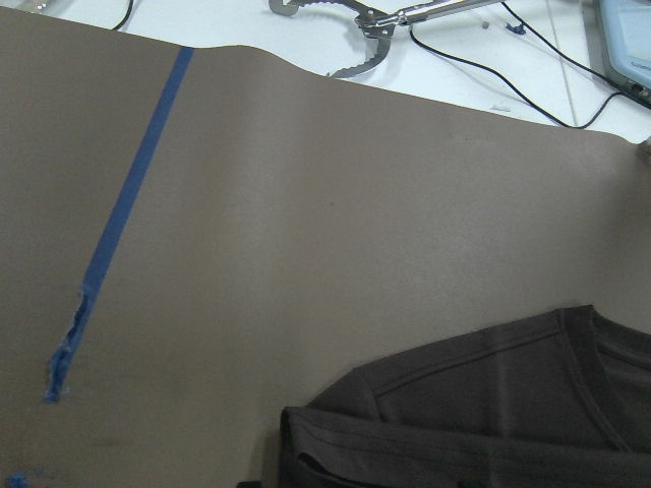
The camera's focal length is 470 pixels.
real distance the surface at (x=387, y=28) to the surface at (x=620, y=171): 309 mm
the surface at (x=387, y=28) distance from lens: 548 mm
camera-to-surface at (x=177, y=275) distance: 260 mm
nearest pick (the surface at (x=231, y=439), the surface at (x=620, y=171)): The surface at (x=231, y=439)
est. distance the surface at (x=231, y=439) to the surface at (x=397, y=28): 528 mm
